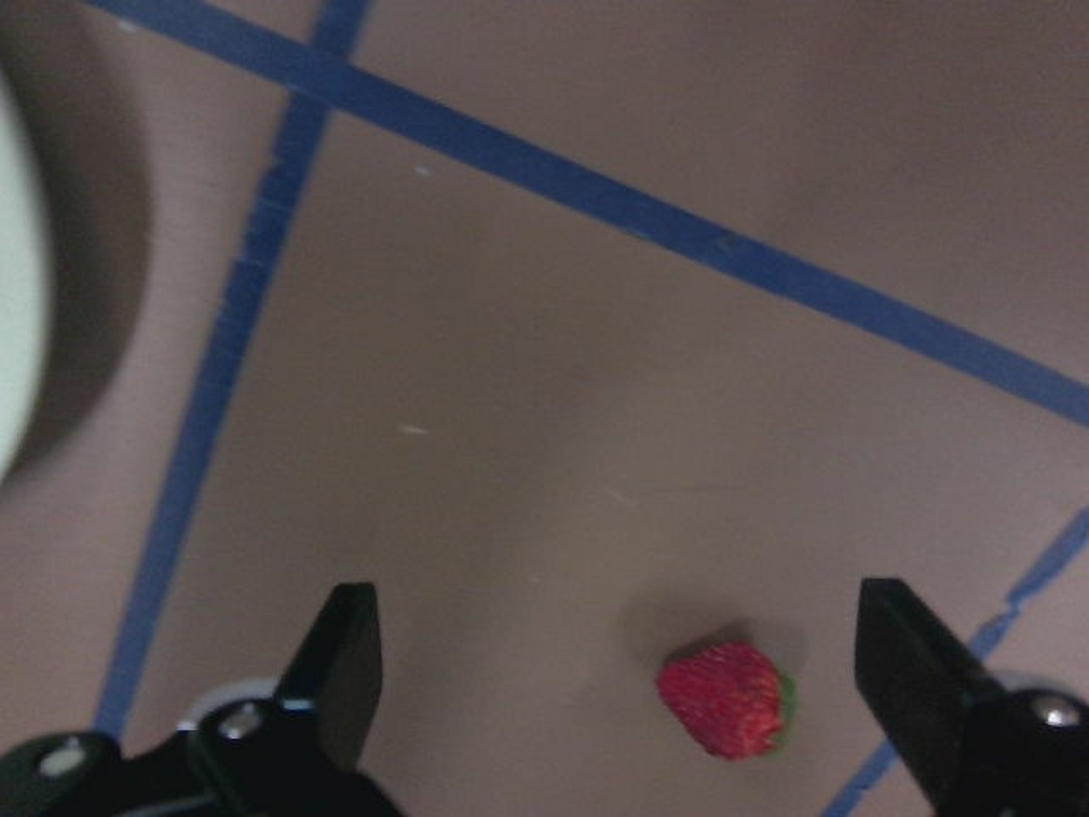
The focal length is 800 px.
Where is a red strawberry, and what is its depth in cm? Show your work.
Pixel: (727, 693)
Opposite edges: (691, 734), (770, 661)
Apparent span = √((770 - 691)² + (734 - 661)²) = 108 px
Real span ≈ 3.1 cm
Distance from the camera = focal length × real span / apparent span = 800 × 3.1 / 108 = 23.0 cm
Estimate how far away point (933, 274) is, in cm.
19.4
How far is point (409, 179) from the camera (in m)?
0.181
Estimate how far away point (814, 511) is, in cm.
22.1
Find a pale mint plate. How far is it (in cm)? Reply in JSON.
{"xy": [24, 230], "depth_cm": 16.6}
